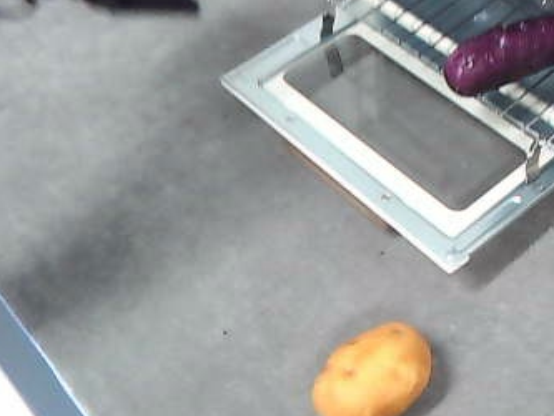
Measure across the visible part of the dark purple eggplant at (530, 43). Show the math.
Physical span ≈ 3.7 cm
Endpoints: (522, 20), (540, 69)
Span in the image = √((540 − 522)² + (69 − 20)²) = 52 px
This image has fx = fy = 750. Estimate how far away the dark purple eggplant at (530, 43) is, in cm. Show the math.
Depth = focal length × physical span ÷ span in the image = 750 × 3.7 ÷ 52 = 53.4 cm
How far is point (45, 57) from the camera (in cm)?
75.8
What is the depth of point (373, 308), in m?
0.594
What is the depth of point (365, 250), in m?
0.622
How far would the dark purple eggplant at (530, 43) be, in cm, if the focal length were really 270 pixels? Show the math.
Depth = focal length × physical span ÷ span in the image = 270 × 3.7 ÷ 52 = 19.2 cm
